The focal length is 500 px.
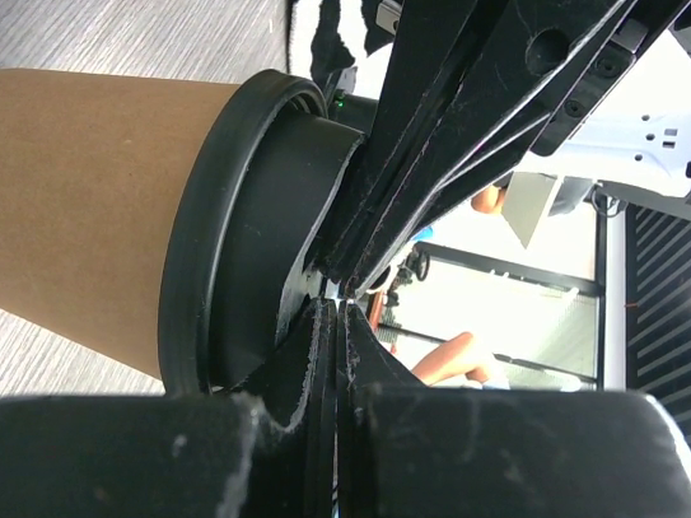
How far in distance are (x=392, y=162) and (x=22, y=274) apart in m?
0.09

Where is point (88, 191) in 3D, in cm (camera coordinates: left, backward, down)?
(5.3, -10.2, -1.4)

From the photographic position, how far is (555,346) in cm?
425.1

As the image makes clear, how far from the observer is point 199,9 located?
23.6 centimetres

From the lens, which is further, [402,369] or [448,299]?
[448,299]

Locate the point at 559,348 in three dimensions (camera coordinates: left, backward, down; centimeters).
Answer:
(-181.1, -424.7, 75.3)

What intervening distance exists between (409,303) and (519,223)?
3058 millimetres

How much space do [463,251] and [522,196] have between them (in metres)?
3.13

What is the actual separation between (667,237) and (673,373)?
1130mm

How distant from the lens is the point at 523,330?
14.021ft

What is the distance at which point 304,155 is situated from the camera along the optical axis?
0.11 m

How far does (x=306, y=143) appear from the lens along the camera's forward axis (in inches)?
4.36

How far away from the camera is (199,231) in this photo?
9.3 cm

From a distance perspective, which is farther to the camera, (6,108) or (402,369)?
(6,108)

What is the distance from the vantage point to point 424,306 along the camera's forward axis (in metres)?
4.26

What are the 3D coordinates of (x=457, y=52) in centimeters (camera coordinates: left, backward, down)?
(-2.6, -11.5, -4.8)

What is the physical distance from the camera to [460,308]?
4272 mm

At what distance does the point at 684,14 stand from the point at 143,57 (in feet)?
0.70

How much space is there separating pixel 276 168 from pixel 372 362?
4.4 cm

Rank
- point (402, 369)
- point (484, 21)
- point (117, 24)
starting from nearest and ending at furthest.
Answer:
point (402, 369), point (484, 21), point (117, 24)

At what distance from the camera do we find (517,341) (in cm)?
426.2

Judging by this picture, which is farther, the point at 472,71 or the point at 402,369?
the point at 472,71

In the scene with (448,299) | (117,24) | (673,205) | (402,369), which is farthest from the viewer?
(448,299)
